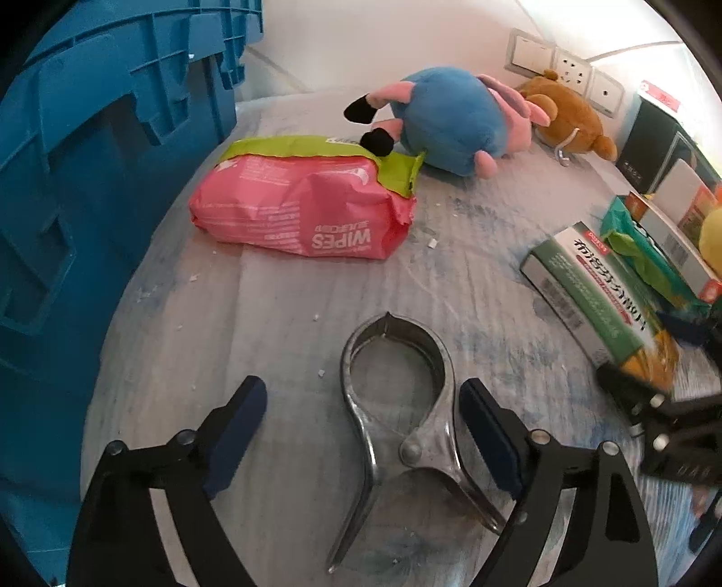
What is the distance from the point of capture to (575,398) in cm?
11.0

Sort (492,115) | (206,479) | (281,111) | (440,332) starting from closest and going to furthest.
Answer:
(206,479) → (440,332) → (492,115) → (281,111)

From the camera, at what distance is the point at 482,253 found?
0.16 meters

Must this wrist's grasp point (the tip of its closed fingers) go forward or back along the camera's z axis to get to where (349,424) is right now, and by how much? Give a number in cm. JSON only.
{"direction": "back", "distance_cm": 2.2}

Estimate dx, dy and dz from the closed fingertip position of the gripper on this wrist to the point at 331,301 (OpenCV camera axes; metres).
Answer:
(-0.015, -0.036, 0.011)

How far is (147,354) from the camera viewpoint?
122 millimetres

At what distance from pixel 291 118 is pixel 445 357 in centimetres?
33.9

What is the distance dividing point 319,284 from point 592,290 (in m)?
0.16

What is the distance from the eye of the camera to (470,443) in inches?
4.04

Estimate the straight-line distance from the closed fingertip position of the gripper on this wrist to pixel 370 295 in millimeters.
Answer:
42

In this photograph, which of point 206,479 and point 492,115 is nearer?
point 206,479

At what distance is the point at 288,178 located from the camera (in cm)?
14.0

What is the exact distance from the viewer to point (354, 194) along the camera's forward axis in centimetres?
13.4

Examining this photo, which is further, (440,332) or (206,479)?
(440,332)

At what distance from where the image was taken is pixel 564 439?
0.324ft

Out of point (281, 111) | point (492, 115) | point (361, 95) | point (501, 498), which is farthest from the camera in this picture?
point (361, 95)

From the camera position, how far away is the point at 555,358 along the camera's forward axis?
12.3 cm

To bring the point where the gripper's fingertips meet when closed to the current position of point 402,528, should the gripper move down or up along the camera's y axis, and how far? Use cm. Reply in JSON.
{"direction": "down", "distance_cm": 5.6}

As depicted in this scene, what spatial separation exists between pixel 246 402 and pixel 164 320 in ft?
0.29

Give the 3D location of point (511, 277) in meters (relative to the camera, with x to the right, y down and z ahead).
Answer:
(0.093, -0.016, 0.152)

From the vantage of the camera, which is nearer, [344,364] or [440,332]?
[344,364]

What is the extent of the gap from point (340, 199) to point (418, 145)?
0.09 metres

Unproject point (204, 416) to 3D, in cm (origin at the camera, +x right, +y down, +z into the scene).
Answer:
(-7.3, 5.2, 10.7)

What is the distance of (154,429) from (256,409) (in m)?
0.07

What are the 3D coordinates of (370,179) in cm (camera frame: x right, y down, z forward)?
(0.5, -6.8, 13.9)

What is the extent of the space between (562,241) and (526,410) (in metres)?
0.11

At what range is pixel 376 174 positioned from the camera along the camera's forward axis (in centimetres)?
14.3
